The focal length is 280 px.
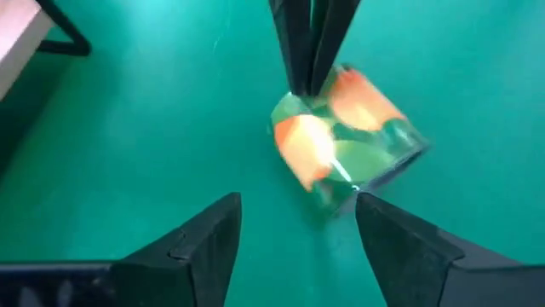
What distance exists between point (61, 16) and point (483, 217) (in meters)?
0.312

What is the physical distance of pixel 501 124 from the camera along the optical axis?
0.608 ft

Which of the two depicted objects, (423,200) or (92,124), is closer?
(423,200)

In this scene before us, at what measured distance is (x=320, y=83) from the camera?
5.01 inches

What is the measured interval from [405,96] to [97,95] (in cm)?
22.4

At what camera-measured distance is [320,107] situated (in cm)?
13.0

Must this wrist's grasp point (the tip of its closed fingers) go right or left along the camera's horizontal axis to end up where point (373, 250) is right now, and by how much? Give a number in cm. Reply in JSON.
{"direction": "right", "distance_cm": 2.3}

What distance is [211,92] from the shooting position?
0.657 feet

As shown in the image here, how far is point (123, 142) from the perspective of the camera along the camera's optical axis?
0.184m

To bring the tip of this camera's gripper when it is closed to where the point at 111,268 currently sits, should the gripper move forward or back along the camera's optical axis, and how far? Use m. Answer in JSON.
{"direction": "back", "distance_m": 0.075}

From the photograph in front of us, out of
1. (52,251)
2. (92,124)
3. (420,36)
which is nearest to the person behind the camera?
(52,251)

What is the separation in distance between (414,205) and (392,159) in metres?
0.062

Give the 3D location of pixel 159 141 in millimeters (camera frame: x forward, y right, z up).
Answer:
(184, -77, 9)

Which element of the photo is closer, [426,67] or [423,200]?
[423,200]

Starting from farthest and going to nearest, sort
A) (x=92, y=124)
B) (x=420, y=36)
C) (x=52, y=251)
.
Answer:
(x=420, y=36) → (x=92, y=124) → (x=52, y=251)

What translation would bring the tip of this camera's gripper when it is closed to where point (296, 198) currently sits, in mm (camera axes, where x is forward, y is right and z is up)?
(58, 3, -6)

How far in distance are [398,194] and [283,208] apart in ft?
0.233

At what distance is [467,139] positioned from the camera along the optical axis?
182mm

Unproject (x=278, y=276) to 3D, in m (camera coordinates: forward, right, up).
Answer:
(0.150, 0.002, -0.066)

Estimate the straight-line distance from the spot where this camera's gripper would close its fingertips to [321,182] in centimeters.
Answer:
2.0

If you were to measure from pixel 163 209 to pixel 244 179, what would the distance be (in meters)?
0.052

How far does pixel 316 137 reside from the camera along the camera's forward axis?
125 millimetres

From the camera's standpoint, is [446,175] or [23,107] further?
[23,107]

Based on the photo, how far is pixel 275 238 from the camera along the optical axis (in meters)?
0.158

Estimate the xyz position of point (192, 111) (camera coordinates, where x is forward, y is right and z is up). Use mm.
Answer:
(194, -58, 31)

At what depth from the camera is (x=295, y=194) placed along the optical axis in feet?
0.552
